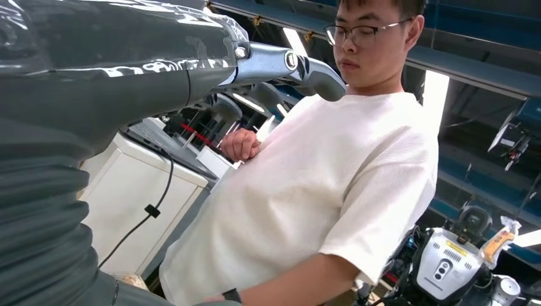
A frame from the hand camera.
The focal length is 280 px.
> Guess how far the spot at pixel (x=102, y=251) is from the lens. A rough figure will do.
48 centimeters.
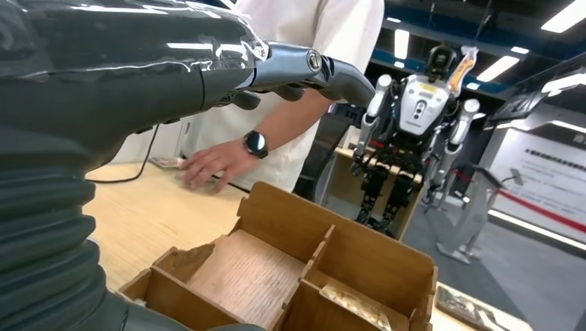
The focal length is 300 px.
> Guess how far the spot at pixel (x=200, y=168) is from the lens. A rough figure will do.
58 centimeters.
